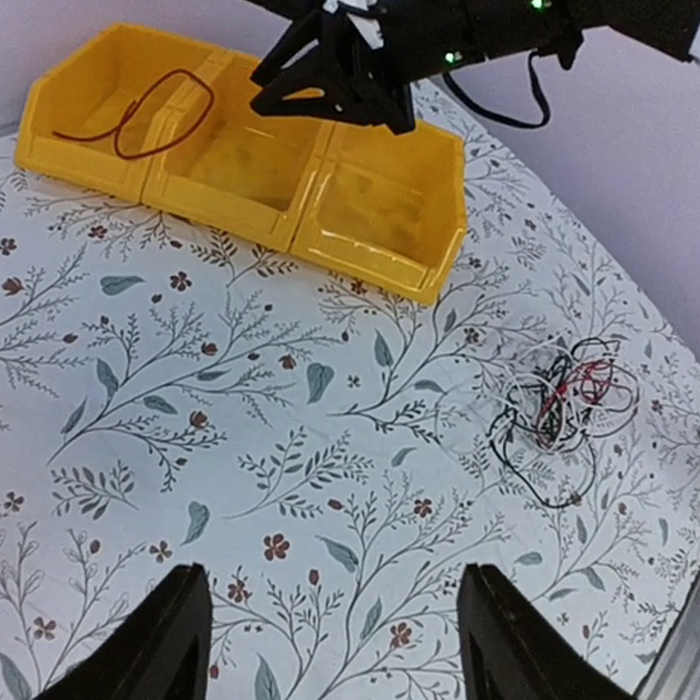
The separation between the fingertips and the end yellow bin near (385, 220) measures 41.4 centimetres.
